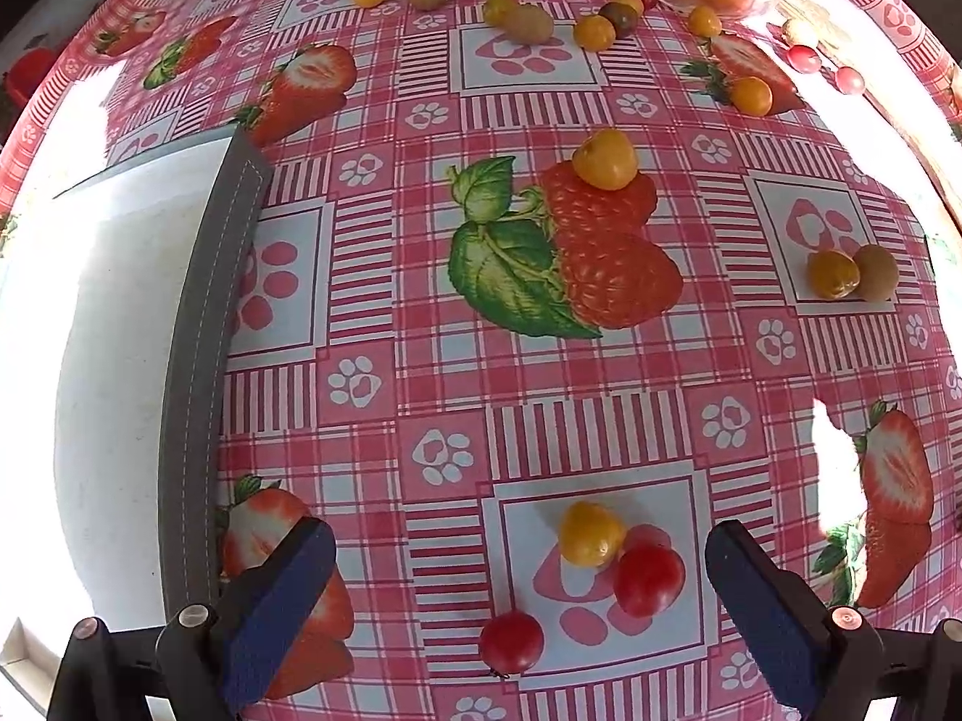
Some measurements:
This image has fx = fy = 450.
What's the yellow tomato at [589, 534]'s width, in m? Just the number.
0.020
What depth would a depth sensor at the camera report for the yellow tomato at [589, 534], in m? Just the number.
0.124
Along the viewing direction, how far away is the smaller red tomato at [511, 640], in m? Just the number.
0.117
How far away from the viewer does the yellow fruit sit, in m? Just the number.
0.144
